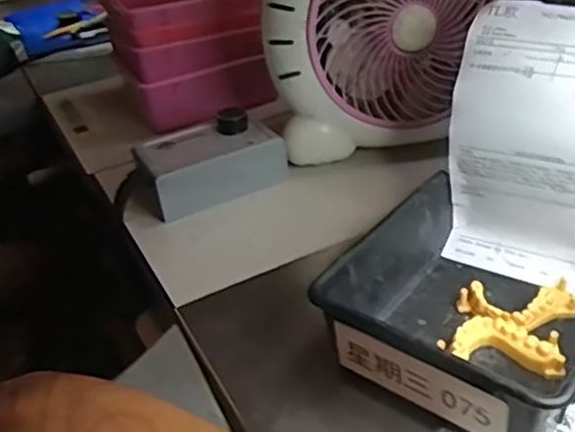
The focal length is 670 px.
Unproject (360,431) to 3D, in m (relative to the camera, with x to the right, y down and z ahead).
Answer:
(0.044, 0.129, 0.399)

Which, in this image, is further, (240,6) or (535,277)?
(240,6)

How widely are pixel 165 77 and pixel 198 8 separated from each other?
8.4 cm

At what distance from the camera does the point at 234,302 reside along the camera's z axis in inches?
20.30

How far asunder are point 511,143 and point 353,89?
0.211 metres

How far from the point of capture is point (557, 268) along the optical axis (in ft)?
1.617

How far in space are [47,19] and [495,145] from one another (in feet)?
2.943

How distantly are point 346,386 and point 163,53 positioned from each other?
43.3 centimetres

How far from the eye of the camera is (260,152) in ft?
2.070

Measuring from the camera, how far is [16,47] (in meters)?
1.071

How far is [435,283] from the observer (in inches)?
19.84

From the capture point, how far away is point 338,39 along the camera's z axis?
620 millimetres

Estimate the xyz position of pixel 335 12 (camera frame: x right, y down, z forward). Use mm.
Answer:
(44, -184, 607)

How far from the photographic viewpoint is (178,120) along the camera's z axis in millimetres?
783

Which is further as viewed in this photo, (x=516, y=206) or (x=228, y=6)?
(x=228, y=6)

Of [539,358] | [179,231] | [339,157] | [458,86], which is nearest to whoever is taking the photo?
[539,358]

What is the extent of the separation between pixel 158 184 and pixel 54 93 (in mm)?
402

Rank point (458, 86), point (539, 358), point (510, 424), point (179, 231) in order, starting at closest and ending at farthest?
point (510, 424) < point (539, 358) < point (458, 86) < point (179, 231)

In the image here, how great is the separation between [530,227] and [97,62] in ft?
2.095

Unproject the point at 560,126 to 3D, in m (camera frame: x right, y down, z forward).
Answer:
(0.179, -0.058, 0.440)

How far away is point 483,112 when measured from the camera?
18.61 inches

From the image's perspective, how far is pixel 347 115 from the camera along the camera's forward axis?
0.656 m

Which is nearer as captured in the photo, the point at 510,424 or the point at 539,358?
the point at 510,424
